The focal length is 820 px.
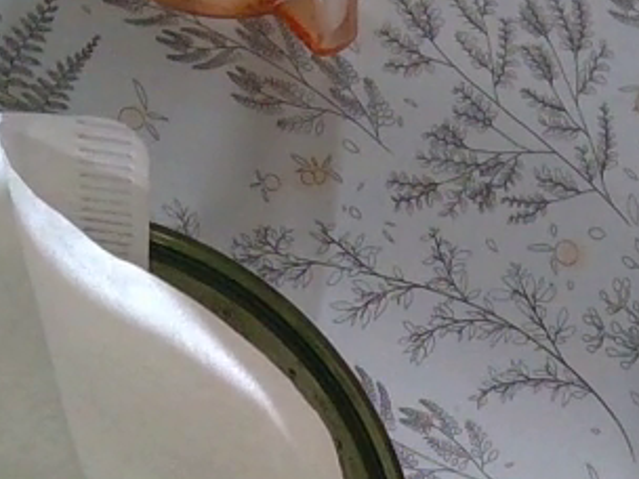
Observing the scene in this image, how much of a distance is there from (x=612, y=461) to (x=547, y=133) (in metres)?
0.121

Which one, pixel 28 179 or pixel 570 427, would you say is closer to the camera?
pixel 28 179

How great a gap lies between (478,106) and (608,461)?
0.446ft

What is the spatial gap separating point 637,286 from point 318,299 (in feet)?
0.385

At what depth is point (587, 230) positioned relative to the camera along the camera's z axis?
297 mm

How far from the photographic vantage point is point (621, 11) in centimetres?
31.1

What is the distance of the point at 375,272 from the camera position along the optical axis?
287 millimetres

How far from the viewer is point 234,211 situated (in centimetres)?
28.5

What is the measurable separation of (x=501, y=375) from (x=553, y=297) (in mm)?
34

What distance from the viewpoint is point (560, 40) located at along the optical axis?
1.007ft

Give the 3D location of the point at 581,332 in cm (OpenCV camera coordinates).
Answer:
(9.4, 3.4, 29.1)

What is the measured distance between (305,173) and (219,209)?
32 mm

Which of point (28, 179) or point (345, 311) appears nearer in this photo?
point (28, 179)

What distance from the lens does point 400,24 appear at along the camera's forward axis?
30.1 cm

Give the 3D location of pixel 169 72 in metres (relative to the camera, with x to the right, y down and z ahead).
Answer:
(-0.052, -0.057, 0.290)

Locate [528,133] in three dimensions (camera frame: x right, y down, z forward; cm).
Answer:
(7.6, -3.8, 30.0)

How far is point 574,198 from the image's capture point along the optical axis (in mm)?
298

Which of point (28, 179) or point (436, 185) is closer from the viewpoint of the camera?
point (28, 179)

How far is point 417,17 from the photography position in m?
0.302

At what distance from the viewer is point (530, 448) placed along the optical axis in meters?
0.283

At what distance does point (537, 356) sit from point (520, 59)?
108 millimetres
